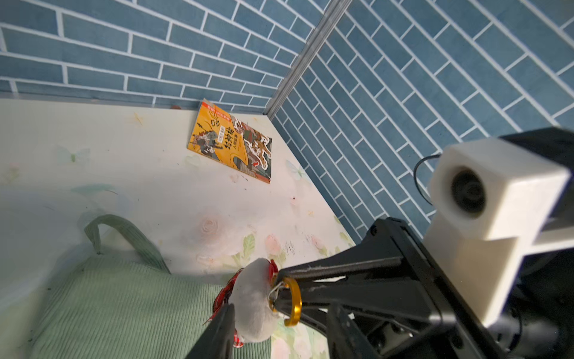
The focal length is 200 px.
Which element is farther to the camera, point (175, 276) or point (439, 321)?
point (175, 276)

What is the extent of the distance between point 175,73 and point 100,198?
308 millimetres

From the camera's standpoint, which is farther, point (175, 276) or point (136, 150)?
point (136, 150)

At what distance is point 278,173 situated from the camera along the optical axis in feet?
2.040

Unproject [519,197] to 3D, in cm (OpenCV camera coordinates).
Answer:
(7.9, 0.1, 6.7)

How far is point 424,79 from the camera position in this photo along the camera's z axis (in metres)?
0.502

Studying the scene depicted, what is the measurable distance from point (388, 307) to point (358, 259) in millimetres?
30

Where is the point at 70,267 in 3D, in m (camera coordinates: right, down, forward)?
(-0.270, 0.089, 0.256)

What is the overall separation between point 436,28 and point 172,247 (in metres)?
0.718

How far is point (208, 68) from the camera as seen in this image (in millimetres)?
505

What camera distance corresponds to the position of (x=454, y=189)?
3.51 inches

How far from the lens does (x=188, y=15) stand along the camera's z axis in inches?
15.29

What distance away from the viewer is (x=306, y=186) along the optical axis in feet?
2.237

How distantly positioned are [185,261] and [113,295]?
98 millimetres

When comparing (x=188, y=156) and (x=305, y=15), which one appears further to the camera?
(x=305, y=15)

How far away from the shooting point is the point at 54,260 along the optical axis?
0.251 metres

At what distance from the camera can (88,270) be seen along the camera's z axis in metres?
0.250

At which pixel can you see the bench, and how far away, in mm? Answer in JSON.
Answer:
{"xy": [93, 155], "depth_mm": 339}
